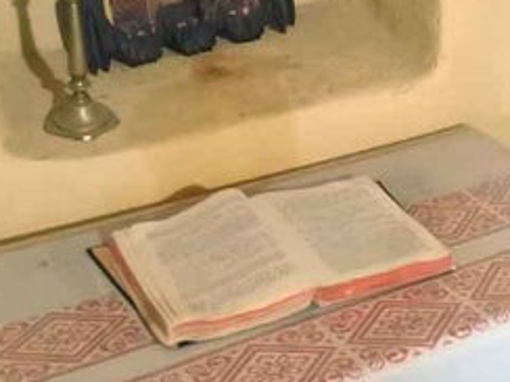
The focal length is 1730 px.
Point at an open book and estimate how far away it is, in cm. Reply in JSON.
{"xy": [268, 257], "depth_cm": 180.4}
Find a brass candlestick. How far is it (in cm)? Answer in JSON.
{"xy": [76, 94], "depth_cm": 200.0}
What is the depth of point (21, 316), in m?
1.753
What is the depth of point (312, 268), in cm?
178.6
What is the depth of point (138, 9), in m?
2.211
